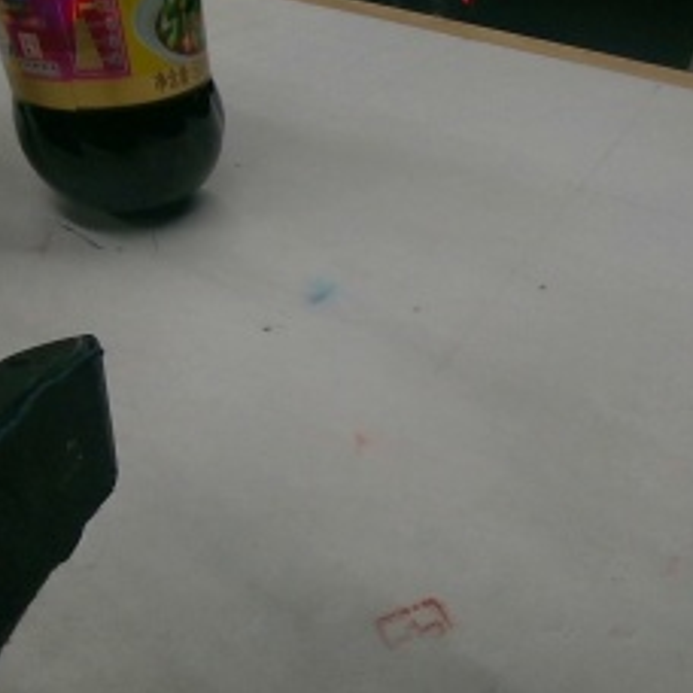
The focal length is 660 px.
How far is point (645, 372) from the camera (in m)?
0.19
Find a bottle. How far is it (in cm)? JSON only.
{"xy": [126, 132], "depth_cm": 19.6}
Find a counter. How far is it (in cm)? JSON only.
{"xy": [585, 278], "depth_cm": 22.1}
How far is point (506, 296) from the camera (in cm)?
21.1
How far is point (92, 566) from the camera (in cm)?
13.2
